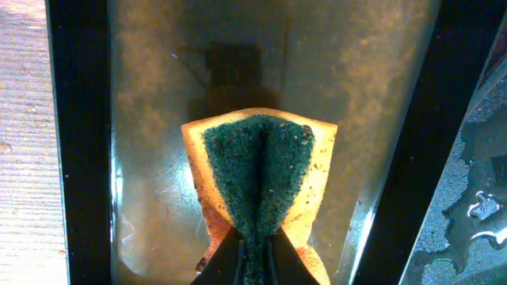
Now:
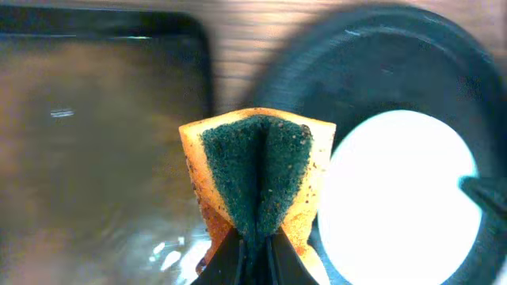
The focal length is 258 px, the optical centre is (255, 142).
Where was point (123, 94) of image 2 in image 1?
[315, 13]
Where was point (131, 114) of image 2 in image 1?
[317, 46]
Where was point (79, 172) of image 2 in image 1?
hidden
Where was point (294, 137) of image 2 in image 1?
moved
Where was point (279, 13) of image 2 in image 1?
out of view
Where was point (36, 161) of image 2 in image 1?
[184, 85]
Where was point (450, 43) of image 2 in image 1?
out of view
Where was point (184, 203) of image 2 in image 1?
[342, 179]
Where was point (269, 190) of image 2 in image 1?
moved
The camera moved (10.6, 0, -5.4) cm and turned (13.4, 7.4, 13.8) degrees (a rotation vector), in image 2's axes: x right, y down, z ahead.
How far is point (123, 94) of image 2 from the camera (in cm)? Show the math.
In image 1: (315, 13)
Lens distortion: small
Corrected for the turn = (315, 13) rotated by (-13.4, -7.4, -13.8) degrees = (255, 77)
Parallax in x = 255 - 123 = 132 px
Pixels from centre = 255 - 255 = 0 px
Depth = (focal length * move right - pixels from centre * move ahead) / parallax = (258 * 10.6 - 0 * (-5.4)) / 132 = (2734.8 - 0) / 132 = 2734.8 / 132 = 20.7 cm
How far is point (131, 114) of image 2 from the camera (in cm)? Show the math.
In image 1: (317, 46)
Lens distortion: small
Corrected for the turn = (317, 46) rotated by (-13.4, -7.4, -13.8) degrees = (264, 104)
Parallax in x = 264 - 131 = 133 px
Pixels from centre = 264 - 255 = 9 px
Depth = (focal length * move right - pixels from centre * move ahead) / parallax = (258 * 10.6 - 9 * (-5.4)) / 133 = (2734.8 - (-48.6)) / 133 = 2783.4 / 133 = 20.9 cm
